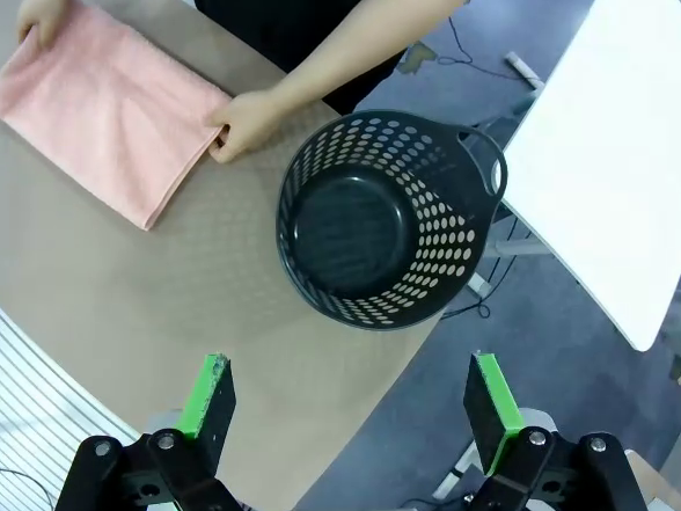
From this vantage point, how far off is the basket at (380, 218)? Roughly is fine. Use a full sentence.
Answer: The estimated depth of the basket at (380, 218) from the camera is 65 centimetres.
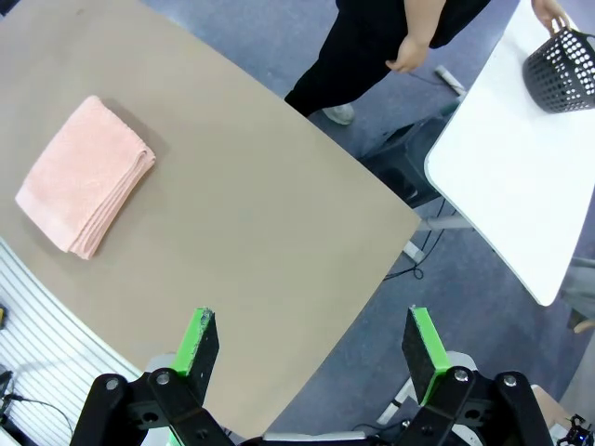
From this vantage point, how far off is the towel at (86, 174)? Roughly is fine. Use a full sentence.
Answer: The estimated depth of the towel at (86, 174) from the camera is 52 centimetres.
